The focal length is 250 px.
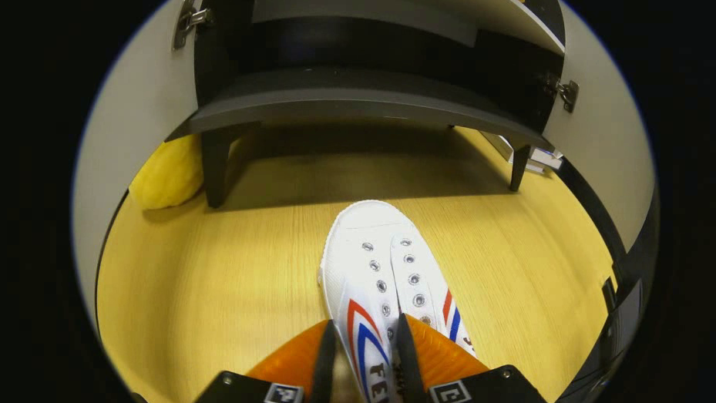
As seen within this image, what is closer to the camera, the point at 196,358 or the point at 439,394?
the point at 439,394

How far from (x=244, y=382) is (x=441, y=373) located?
0.069m

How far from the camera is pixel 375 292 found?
0.124 meters

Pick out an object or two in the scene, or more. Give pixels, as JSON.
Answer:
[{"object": "shoe cabinet", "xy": [349, 91]}, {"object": "wooden floor", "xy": [218, 283]}, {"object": "white shoe", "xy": [376, 283]}]

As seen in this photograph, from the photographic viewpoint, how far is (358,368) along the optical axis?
9.2cm

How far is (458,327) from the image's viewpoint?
4.51 inches

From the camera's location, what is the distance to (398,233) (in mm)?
164

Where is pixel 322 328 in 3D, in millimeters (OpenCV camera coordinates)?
(-19, 73, 109)

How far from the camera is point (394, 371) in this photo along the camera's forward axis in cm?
9.1

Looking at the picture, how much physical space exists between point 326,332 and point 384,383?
1.64 inches

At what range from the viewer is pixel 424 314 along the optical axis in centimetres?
12.1

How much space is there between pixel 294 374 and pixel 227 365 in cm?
8.3

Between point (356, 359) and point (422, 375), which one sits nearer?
point (422, 375)

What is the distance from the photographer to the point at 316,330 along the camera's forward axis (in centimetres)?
10.7

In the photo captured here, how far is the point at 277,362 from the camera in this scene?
0.073 m

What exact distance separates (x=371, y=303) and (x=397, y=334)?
2.4cm

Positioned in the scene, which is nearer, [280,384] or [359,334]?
[280,384]

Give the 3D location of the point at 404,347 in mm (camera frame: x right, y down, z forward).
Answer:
(20, 71, 86)
